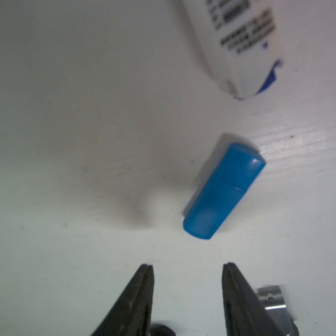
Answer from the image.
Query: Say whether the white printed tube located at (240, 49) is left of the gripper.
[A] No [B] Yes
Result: A
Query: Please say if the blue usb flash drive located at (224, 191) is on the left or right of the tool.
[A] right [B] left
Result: A
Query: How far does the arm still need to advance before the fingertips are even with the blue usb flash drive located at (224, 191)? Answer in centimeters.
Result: 1.0 cm
